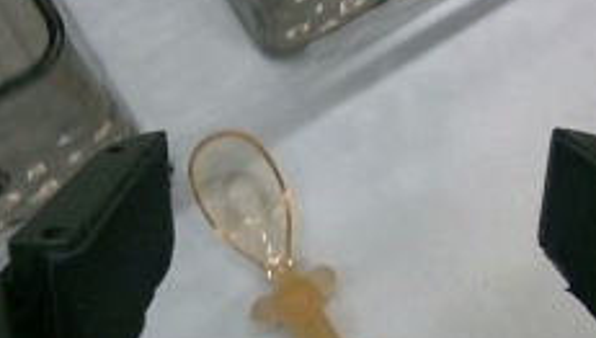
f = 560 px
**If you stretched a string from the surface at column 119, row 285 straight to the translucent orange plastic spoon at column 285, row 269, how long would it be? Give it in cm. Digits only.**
10

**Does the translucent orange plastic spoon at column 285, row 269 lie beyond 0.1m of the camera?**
yes

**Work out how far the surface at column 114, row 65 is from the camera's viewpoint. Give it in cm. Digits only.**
20

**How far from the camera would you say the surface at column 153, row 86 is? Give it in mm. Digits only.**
195

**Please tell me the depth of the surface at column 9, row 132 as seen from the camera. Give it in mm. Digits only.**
128

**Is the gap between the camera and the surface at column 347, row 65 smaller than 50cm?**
yes

